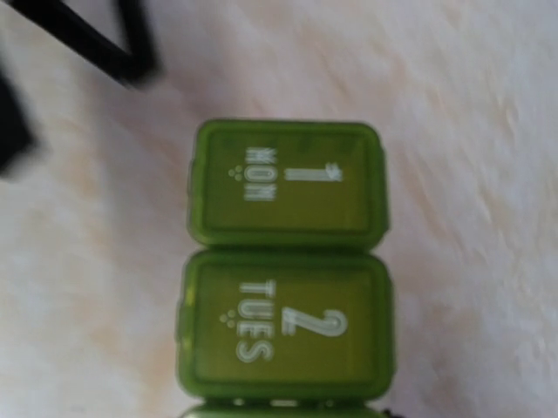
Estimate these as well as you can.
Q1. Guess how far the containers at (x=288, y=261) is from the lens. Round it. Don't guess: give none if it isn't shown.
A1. 3 inches

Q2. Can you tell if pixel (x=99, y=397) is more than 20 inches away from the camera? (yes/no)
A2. No

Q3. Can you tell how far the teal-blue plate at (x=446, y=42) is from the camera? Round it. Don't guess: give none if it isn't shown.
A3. none

